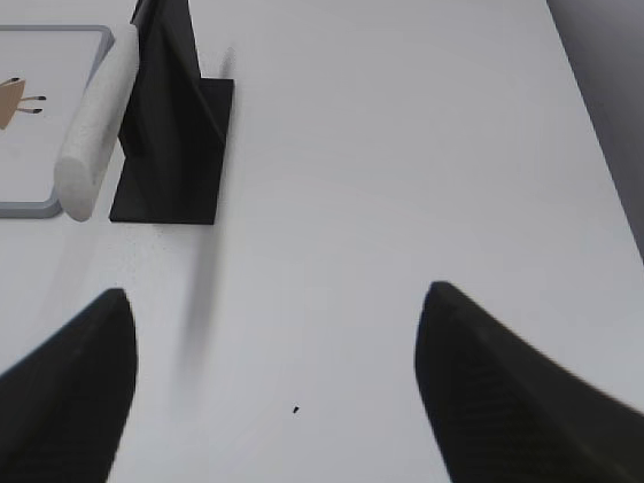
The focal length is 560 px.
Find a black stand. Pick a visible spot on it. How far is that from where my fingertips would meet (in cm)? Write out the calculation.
Where the fingertips would meet: at (279, 332), depth ~ 12.1 cm
Black stand: at (176, 117), depth ~ 41.4 cm
Ahead = object depth - fingertip depth = 41.4 - 12.1 = 29.3 cm
Right of the fingertips ~ -7.8 cm
Down from the fingertips ~ -9.6 cm
Total distance = sqrt(ahead**2 + right**2 + down**2) = sqrt(29.3**2 + (-7.8)**2 + (-9.6)**2) = 31.8 cm
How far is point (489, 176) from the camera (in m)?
0.448
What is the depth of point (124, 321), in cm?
11.0
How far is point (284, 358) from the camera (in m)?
0.364
